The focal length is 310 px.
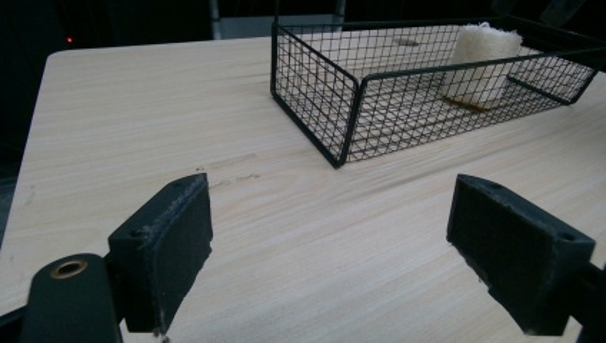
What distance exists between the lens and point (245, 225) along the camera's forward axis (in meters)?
0.215

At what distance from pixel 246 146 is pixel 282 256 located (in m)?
0.122

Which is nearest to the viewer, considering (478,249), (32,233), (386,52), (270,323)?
(478,249)

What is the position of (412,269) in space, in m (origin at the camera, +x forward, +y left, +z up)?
(0.196, -0.069, -0.062)

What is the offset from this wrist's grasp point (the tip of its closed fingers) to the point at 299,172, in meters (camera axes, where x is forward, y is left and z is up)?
(0.148, 0.013, 0.007)

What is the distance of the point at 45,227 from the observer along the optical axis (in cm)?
19.9

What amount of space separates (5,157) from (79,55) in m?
1.065

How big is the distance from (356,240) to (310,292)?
0.164 ft

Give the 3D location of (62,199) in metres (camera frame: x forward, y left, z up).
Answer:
(0.219, 0.172, -0.020)

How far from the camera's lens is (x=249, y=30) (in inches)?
62.84

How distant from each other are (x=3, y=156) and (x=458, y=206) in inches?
60.42

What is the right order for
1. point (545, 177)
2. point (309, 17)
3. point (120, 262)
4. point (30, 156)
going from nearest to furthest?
point (120, 262), point (30, 156), point (545, 177), point (309, 17)

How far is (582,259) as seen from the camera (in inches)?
2.51

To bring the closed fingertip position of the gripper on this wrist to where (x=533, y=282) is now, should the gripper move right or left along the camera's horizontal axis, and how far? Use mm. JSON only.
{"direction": "right", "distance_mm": 42}

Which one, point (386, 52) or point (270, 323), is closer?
point (270, 323)

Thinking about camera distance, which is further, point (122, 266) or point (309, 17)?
point (309, 17)

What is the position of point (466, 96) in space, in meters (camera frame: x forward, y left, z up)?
(0.372, -0.197, 0.091)

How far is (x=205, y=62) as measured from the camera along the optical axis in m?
0.426

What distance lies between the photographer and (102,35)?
1193 mm

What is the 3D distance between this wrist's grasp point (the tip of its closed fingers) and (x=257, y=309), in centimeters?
9.5

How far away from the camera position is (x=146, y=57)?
42.3cm

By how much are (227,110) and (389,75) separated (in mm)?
177

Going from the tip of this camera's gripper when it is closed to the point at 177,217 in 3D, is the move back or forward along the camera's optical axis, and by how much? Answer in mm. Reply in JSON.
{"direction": "back", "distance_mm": 40}

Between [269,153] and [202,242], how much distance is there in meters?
0.191

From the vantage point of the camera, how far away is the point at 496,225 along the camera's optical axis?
79 millimetres

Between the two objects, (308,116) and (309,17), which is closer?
(308,116)

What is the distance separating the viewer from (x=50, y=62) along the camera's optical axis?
390mm
